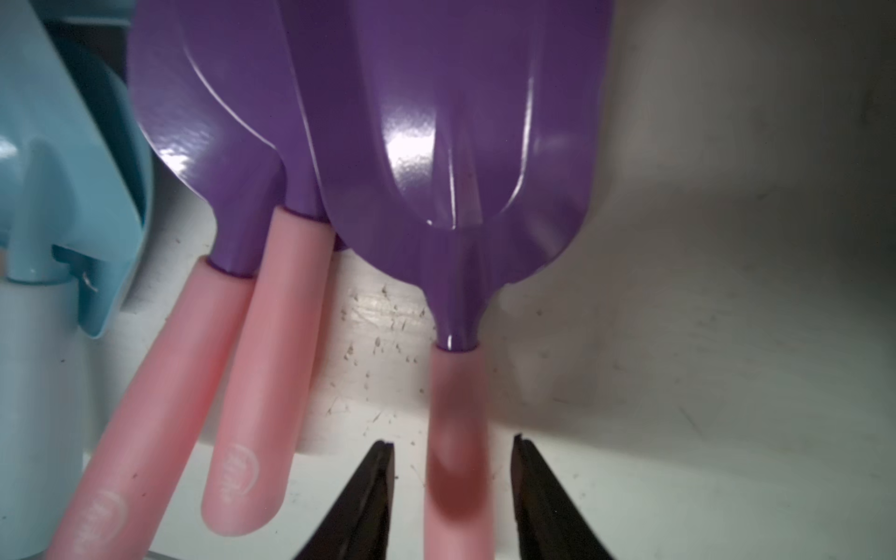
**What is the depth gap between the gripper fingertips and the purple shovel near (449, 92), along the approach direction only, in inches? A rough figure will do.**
1 inch.

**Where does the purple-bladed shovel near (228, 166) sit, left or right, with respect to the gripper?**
Left.

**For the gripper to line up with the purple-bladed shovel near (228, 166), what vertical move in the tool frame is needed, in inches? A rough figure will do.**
Up 3 inches.

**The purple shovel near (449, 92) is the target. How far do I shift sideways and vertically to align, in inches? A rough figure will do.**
Left 0 inches, up 4 inches.

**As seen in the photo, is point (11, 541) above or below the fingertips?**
Below.

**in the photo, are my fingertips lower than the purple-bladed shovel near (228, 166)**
Yes.

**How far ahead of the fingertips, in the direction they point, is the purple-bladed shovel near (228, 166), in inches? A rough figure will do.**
1 inch.

